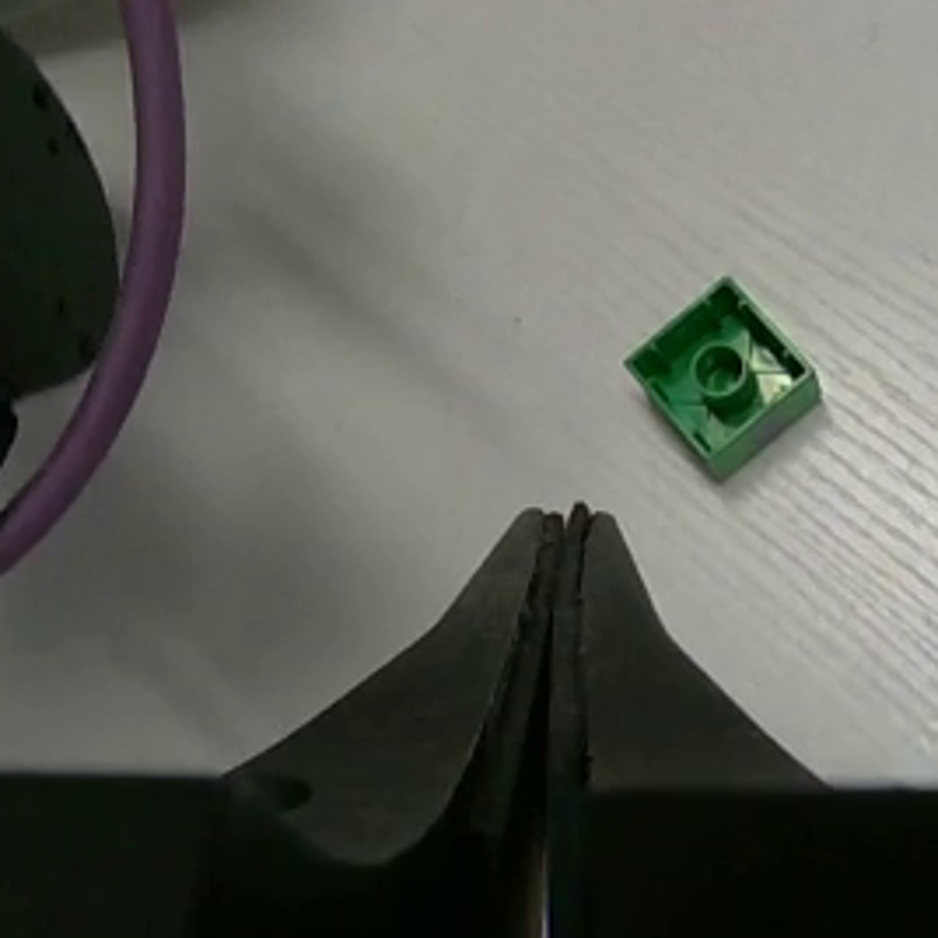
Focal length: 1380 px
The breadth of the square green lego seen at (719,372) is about 1.3 in.
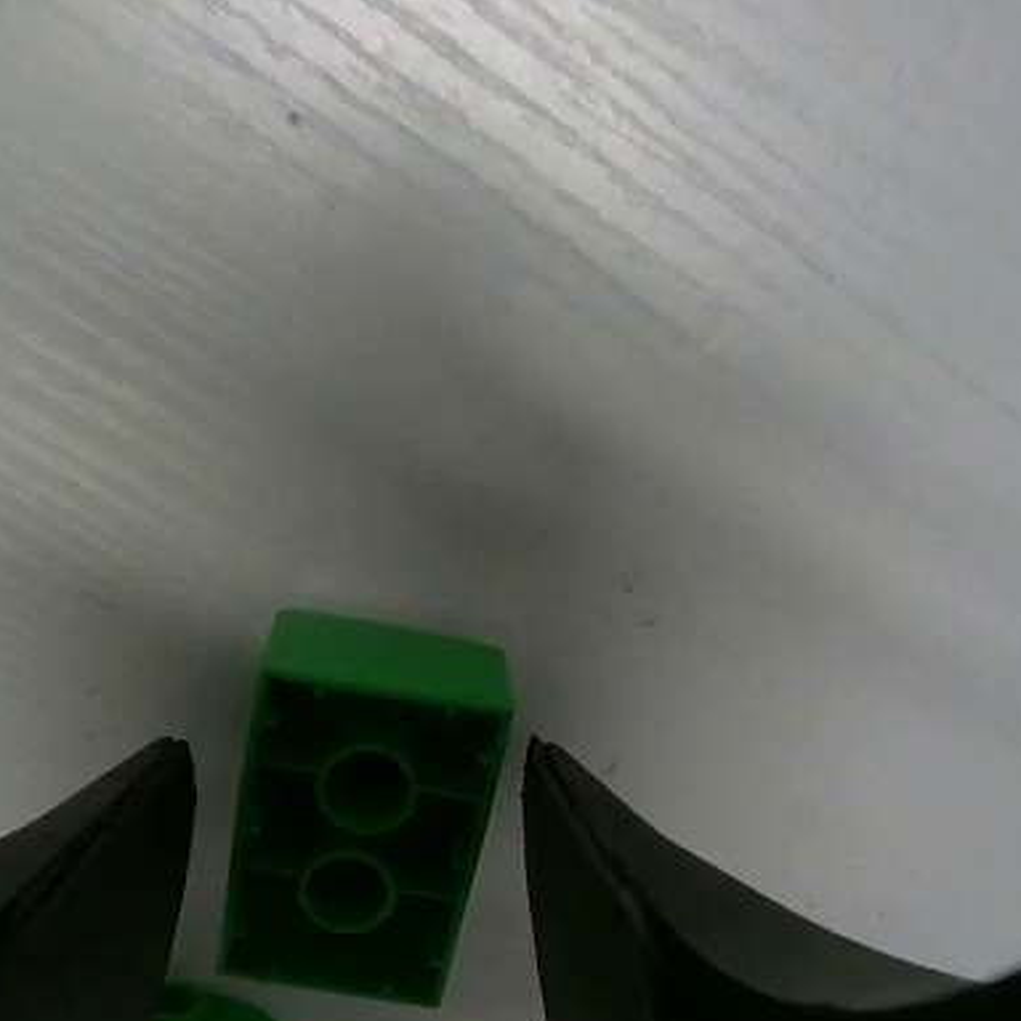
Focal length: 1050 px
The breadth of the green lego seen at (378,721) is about 1.3 in.
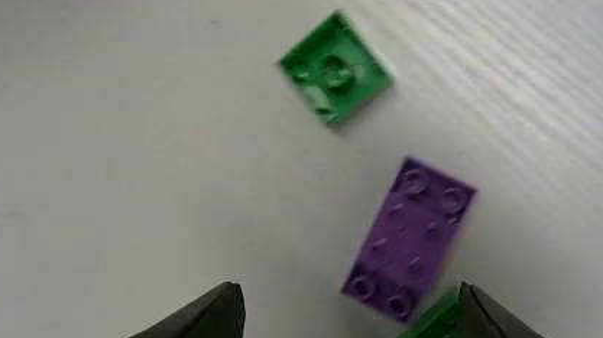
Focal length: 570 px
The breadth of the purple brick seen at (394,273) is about 1.2 in.
